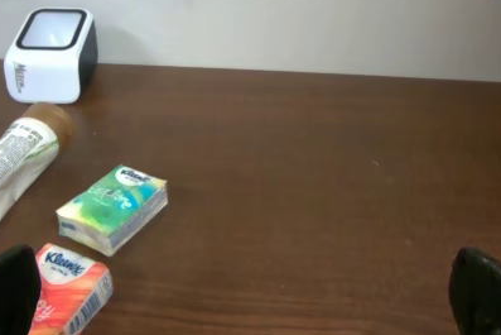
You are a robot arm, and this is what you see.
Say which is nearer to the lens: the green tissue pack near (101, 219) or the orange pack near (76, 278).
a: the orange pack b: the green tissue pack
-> a: the orange pack
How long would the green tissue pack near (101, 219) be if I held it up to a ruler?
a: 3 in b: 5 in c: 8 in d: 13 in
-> a: 3 in
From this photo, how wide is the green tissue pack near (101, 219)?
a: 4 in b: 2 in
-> b: 2 in
